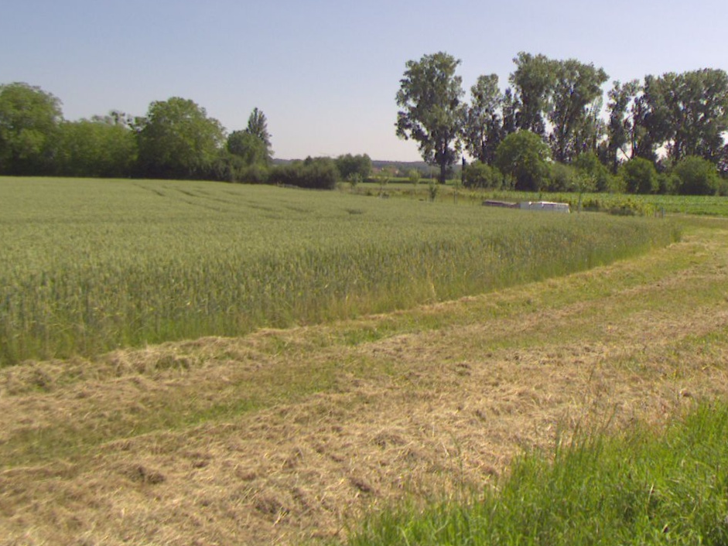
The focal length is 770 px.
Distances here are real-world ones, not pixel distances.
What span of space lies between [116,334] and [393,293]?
177 inches

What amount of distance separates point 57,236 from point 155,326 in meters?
8.41

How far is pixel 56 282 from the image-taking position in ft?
31.7

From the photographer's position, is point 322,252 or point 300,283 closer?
point 300,283

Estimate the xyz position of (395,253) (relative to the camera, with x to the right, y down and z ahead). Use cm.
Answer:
(59, -34, 1372)

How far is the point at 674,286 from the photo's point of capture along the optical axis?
15.3 m

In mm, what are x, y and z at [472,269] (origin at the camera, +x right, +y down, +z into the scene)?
(2063, -71, 14404)

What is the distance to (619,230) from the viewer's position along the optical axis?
76.4 ft

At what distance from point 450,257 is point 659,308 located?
12.7 feet

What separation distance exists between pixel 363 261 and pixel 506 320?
2653 millimetres

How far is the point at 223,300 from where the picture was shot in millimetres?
10112

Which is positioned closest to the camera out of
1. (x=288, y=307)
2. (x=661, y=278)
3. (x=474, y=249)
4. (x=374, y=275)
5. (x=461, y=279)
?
(x=288, y=307)

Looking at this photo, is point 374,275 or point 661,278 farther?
point 661,278

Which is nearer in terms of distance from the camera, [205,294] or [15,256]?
[205,294]

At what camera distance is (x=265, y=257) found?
12189mm

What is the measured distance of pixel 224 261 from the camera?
11762 millimetres

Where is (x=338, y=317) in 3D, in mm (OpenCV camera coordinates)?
(-339, 595, 11087)

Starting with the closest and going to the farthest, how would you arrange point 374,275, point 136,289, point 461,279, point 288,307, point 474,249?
point 136,289 < point 288,307 < point 374,275 < point 461,279 < point 474,249

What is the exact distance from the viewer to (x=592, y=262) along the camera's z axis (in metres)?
18.6

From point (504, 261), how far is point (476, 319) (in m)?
4.36

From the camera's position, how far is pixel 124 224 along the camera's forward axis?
67.9ft

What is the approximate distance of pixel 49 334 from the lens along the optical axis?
8.83 m

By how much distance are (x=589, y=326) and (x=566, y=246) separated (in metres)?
7.19
